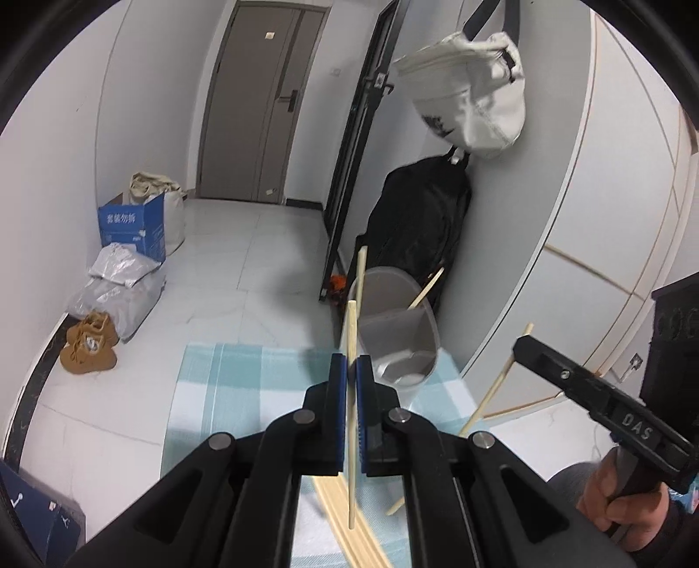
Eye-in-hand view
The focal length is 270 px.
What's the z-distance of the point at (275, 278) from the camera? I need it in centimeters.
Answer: I'd estimate 131.3 cm.
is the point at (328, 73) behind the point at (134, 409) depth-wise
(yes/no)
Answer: Yes
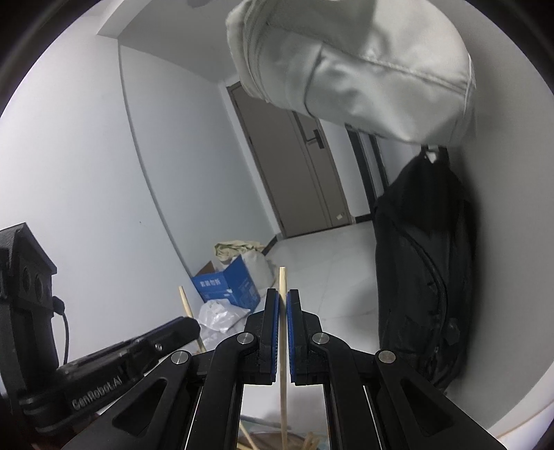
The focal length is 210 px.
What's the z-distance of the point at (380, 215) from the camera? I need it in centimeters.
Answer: I'd estimate 30.2 cm.
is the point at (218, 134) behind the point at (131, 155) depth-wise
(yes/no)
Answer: Yes
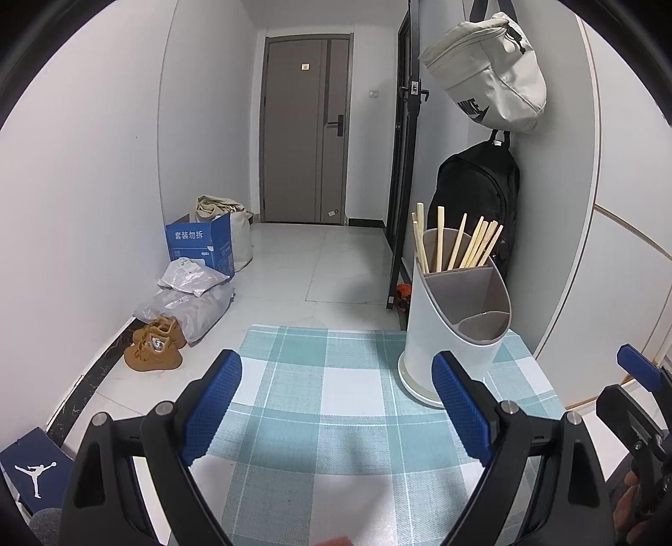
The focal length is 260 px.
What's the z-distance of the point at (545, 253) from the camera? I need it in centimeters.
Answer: I'd estimate 35.2 cm.
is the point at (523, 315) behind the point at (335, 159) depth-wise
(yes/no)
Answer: No
